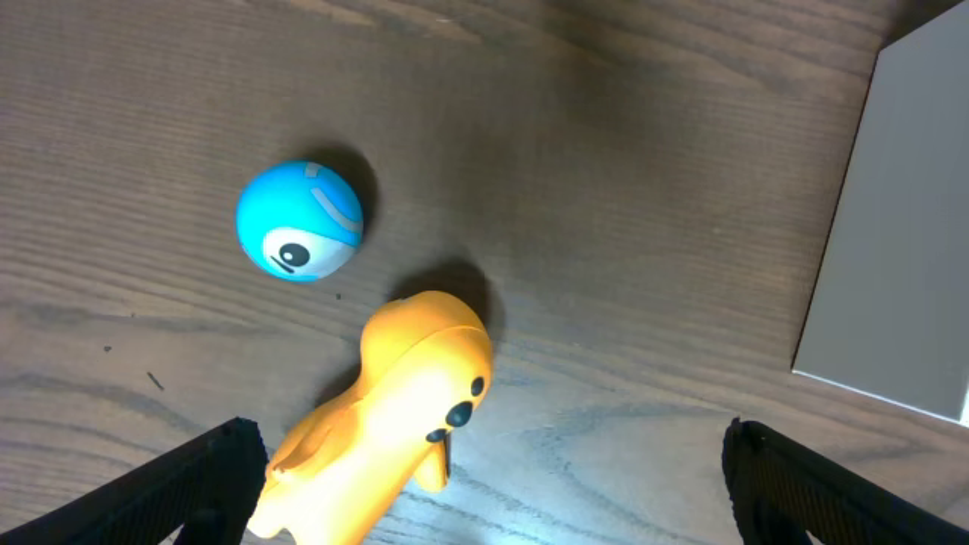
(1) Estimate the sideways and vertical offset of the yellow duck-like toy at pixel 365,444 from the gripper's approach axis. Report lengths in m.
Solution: 0.052 m to the left and 0.086 m down.
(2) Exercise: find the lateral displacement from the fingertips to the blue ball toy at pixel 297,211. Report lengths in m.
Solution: 0.085 m to the left.
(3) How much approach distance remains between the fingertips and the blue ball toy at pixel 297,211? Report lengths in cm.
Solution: Roughly 13.8 cm.
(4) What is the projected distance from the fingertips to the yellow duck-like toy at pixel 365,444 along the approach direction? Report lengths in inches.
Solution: Roughly 3.4 in.
